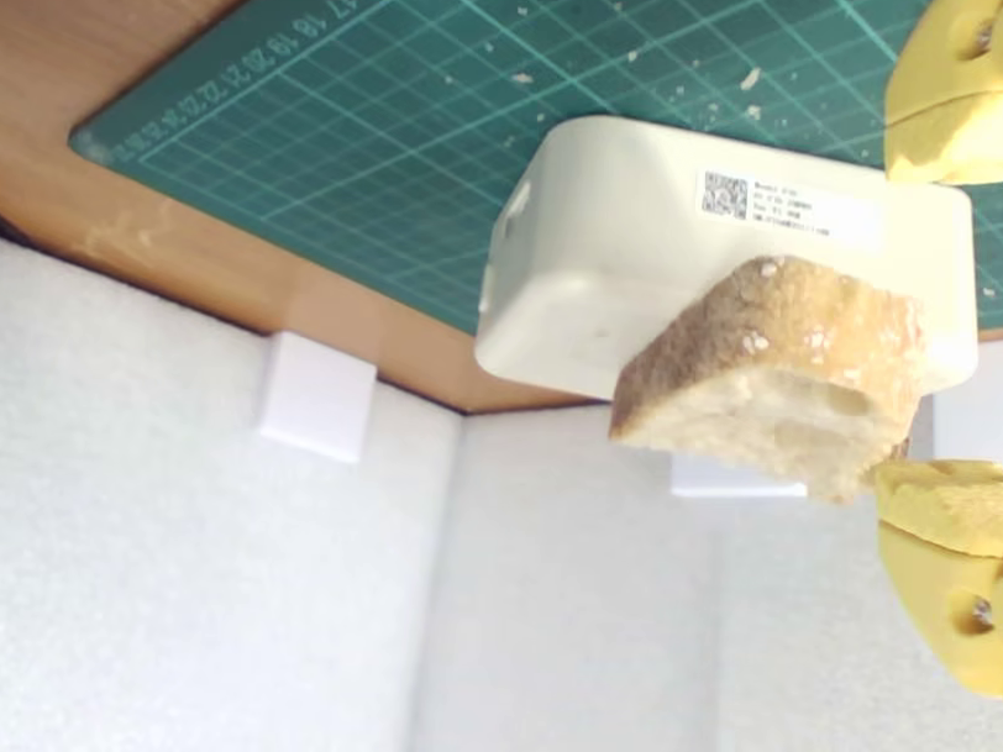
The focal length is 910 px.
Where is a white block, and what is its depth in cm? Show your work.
Pixel: (316, 379)
Edges: (306, 449), (326, 346)
Span in the image = sqrt((326 - 306)^2 + (449 - 346)^2) = 105 px
Real span: about 6.9 cm
Distance from the camera = focal length * real span / span in the image = 910 * 6.9 / 105 = 59.8 cm
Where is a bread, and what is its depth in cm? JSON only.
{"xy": [729, 373], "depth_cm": 25.0}
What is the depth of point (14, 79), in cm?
35.1
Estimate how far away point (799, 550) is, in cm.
47.6
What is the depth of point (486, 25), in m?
0.267
